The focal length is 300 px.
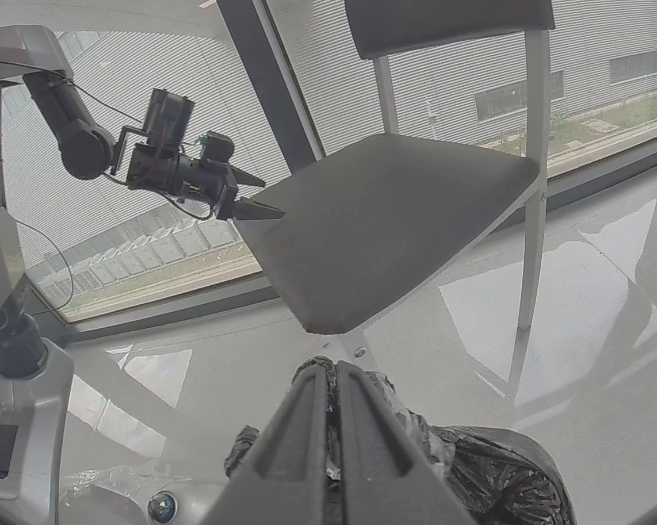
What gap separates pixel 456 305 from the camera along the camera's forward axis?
73.9 centimetres

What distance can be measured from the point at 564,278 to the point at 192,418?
1.04 metres

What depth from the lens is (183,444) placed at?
0.68 meters

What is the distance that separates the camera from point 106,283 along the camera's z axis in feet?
3.50

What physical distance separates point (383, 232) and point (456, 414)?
451mm

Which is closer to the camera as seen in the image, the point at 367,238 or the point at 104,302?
the point at 367,238

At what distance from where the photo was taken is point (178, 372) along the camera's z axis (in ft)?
2.90

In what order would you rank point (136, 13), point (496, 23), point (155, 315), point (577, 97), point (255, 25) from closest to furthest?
point (496, 23), point (255, 25), point (136, 13), point (577, 97), point (155, 315)

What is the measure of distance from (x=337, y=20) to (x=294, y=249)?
0.59 m

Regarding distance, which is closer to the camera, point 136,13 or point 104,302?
point 136,13

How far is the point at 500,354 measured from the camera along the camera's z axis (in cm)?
59.9

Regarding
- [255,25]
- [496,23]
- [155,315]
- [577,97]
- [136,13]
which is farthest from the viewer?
[155,315]

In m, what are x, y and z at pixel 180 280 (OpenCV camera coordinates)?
(-0.552, 0.079, 1.058)

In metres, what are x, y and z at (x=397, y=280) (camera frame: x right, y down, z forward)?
(0.063, 0.017, 0.273)

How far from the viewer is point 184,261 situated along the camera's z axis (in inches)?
39.89

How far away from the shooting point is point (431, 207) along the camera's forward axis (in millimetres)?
330

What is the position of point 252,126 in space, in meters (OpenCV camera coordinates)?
(-0.203, -0.356, 0.718)

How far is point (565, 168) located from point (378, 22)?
83.3 centimetres

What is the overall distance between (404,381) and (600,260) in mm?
612

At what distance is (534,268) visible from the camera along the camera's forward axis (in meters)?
0.48

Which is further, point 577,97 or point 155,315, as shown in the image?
point 155,315

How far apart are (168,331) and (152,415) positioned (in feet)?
1.14

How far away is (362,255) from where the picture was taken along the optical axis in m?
0.31
